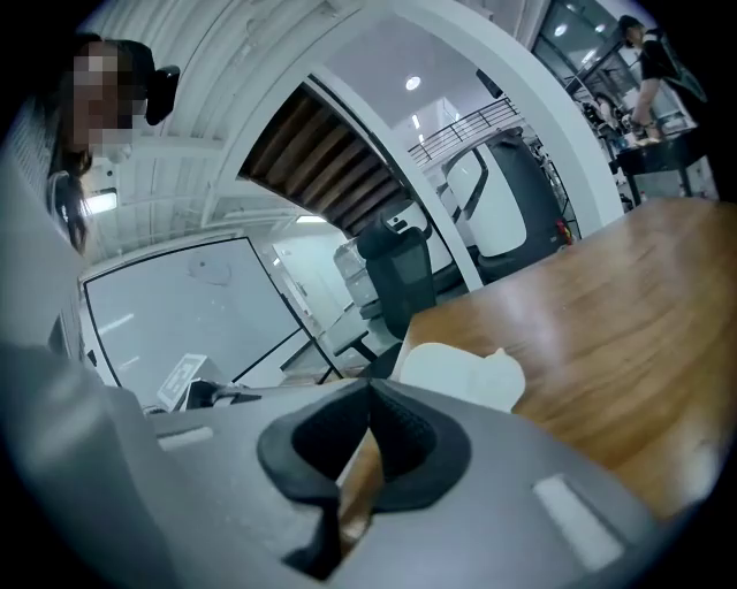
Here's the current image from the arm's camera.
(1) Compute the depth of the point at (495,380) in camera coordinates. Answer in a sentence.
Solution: The distance from the camera to the point at (495,380) is 15.6 cm.
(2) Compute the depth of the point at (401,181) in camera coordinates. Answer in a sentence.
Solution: The distance from the camera to the point at (401,181) is 219.1 cm.
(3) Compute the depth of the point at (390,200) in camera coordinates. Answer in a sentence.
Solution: The distance from the camera to the point at (390,200) is 248.9 cm.
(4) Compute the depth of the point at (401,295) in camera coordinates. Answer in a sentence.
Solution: The distance from the camera to the point at (401,295) is 83.0 cm.
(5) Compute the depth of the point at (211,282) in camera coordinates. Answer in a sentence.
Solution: The distance from the camera to the point at (211,282) is 85.3 cm.
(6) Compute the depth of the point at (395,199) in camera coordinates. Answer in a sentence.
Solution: The distance from the camera to the point at (395,199) is 245.7 cm.
